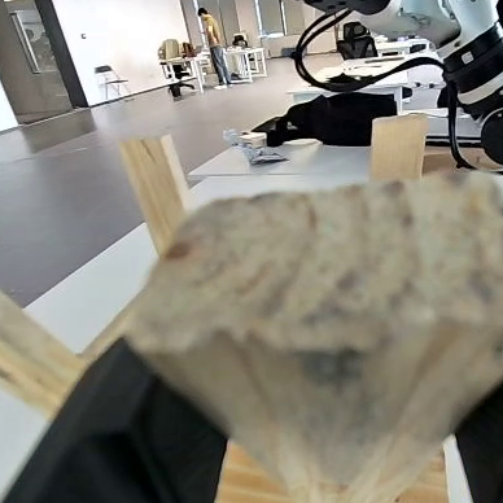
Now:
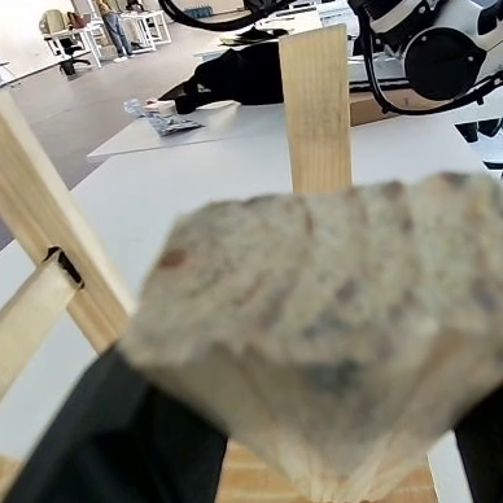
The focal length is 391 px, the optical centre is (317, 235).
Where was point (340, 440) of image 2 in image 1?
on the gripper
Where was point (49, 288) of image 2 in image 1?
hidden
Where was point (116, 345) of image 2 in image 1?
on the gripper
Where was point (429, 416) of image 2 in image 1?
on the gripper
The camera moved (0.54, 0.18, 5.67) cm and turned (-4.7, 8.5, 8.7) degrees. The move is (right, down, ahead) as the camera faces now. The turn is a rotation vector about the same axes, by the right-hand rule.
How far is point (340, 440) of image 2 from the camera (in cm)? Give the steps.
In image 1: it moves with the camera, so can't triangulate
Depth by eye: about 6.7 cm
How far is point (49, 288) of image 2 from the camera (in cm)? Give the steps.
In image 1: hidden, so can't triangulate
Depth by eye: about 15.1 cm
